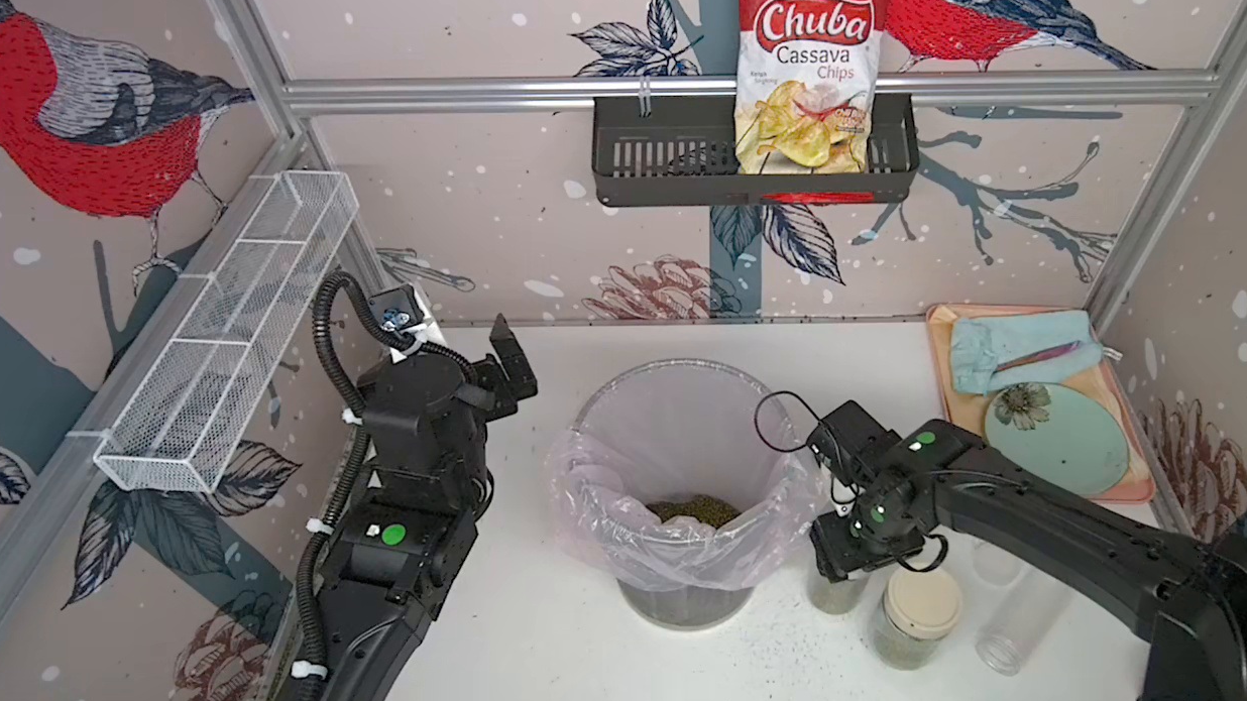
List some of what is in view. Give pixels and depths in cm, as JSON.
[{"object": "mesh waste bin", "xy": [662, 610], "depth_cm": 86.0}, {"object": "iridescent pink utensil", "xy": [1030, 357], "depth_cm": 120.4}, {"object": "mung beans in bin", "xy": [704, 508], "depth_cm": 99.7}, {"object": "white wire mesh shelf", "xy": [286, 230], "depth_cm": 92.4}, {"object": "teal folded cloth", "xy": [994, 350], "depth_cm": 118.5}, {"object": "red Chuba chips bag", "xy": [802, 102], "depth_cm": 89.0}]
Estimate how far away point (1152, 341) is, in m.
1.15
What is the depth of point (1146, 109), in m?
1.00
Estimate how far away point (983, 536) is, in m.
0.58
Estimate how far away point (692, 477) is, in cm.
93.7
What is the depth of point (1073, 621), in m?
0.90
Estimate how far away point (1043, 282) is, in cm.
123.0
